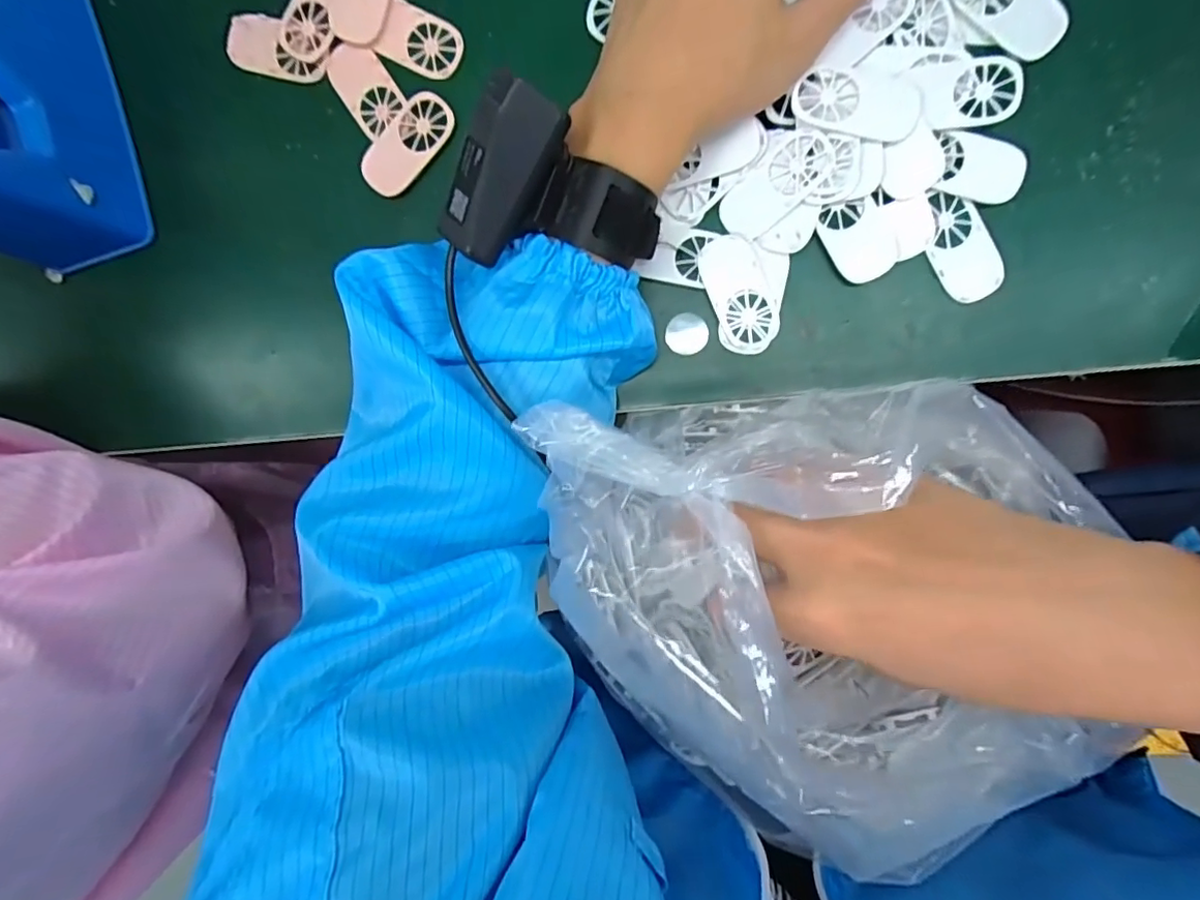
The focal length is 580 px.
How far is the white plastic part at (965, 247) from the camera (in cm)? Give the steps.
Endpoints: (932, 192), (985, 298)
Actual span ≈ 5.8 cm
Span in pixels = √((985 − 932)² + (298 − 192)²) = 119 px
Depth = focal length × actual span / span in pixels = 580 × 5.8 / 119 = 28.3 cm
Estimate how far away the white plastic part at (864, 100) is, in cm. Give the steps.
Endpoints: (792, 91), (920, 116)
Actual span ≈ 6.1 cm
Span in pixels = √((920 − 792)² + (116 − 91)²) = 130 px
Depth = focal length × actual span / span in pixels = 580 × 6.1 / 130 = 27.2 cm
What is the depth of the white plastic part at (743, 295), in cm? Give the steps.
Endpoints: (738, 235), (738, 354)
Actual span ≈ 6.1 cm
Span in pixels = 354 − 235 = 119 px
Depth = focal length × actual span / span in pixels = 580 × 6.1 / 119 = 29.7 cm
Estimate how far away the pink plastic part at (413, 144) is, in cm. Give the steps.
Endpoints: (445, 101), (371, 188)
Actual span ≈ 6.1 cm
Span in pixels = √((445 − 371)² + (188 − 101)²) = 114 px
Depth = focal length × actual span / span in pixels = 580 × 6.1 / 114 = 31.0 cm
